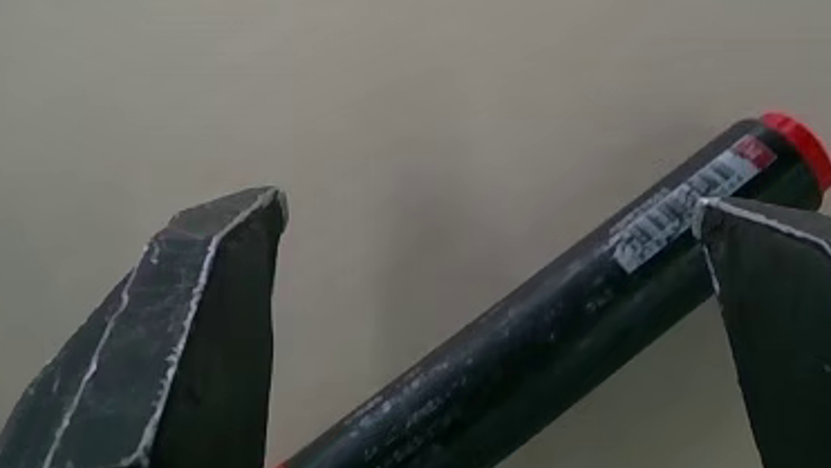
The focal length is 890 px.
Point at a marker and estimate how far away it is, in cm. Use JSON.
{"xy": [549, 345], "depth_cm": 11.4}
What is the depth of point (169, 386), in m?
0.06
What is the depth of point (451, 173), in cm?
13.0
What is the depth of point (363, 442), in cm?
11.3
